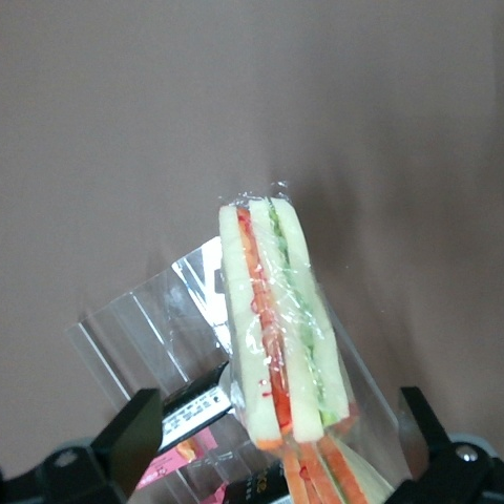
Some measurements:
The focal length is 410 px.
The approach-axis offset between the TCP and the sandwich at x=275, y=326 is 4.7 cm.
